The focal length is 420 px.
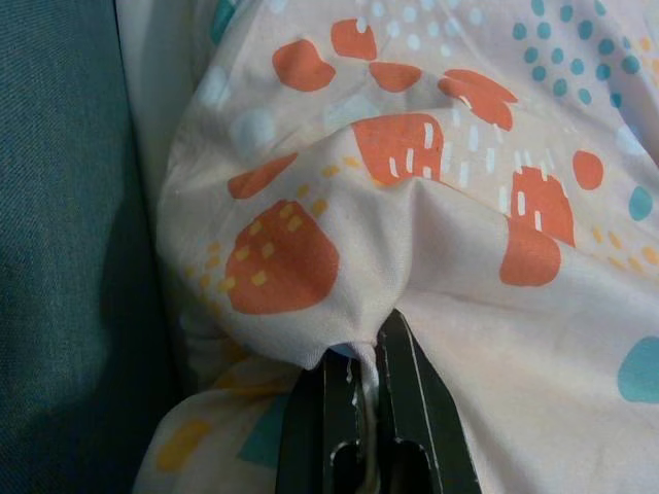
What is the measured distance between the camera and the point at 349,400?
7.3cm

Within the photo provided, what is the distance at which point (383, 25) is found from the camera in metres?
0.166

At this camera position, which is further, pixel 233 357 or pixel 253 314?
pixel 233 357

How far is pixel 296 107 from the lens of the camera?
13.9 centimetres

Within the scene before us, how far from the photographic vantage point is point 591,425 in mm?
109

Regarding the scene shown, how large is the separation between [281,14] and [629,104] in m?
0.161

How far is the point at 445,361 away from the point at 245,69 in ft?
0.378

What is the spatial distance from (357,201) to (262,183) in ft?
0.106

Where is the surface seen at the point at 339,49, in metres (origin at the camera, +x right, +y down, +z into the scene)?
(0.003, -0.073, 0.156)

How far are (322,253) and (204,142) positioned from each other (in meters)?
0.080

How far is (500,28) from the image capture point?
0.186 meters

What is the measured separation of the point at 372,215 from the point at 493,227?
0.106 ft

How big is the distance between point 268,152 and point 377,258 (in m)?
0.061

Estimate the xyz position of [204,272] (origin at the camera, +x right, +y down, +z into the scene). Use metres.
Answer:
(-0.029, 0.006, 0.095)

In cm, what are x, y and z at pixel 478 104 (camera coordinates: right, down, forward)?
(5.0, -4.7, 14.1)

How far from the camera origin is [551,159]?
0.507ft

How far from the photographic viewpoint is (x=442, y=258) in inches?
4.07

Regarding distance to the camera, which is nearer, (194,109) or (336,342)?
(336,342)

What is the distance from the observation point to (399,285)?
8.8 cm

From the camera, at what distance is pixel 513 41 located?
189 mm

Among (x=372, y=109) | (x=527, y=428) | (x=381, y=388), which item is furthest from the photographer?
(x=372, y=109)

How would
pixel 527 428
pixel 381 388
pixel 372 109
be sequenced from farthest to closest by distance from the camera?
pixel 372 109, pixel 527 428, pixel 381 388
